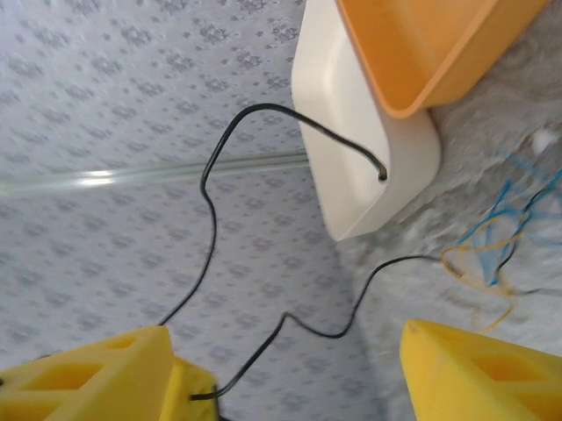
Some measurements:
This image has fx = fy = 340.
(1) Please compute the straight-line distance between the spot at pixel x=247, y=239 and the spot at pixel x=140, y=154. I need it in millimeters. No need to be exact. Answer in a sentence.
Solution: The distance is about 337 mm.
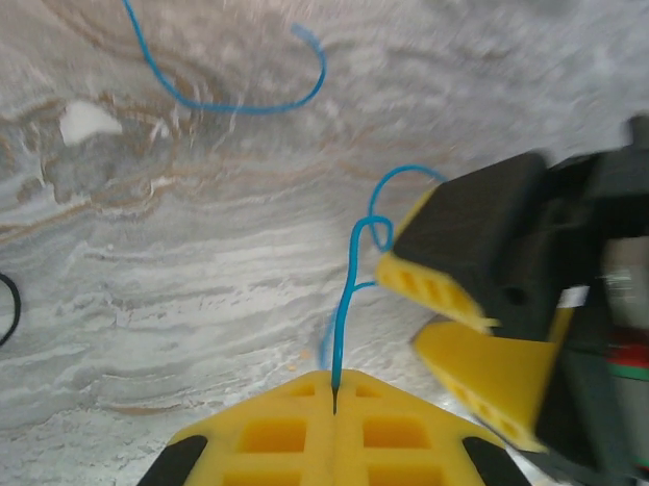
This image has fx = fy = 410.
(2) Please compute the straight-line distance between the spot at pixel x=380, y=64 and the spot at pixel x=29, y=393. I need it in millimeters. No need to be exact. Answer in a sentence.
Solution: The distance is about 206 mm.
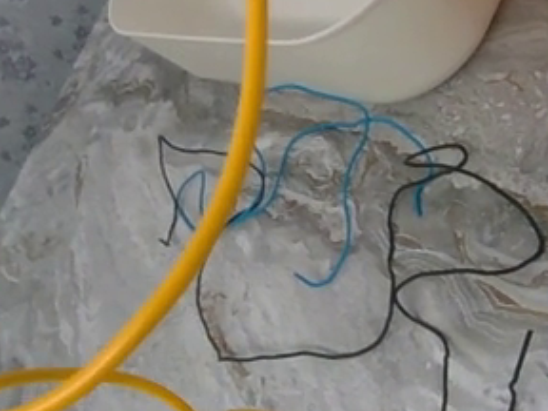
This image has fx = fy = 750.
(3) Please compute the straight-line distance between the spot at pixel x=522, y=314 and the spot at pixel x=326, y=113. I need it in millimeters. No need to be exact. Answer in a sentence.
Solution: The distance is about 164 mm.
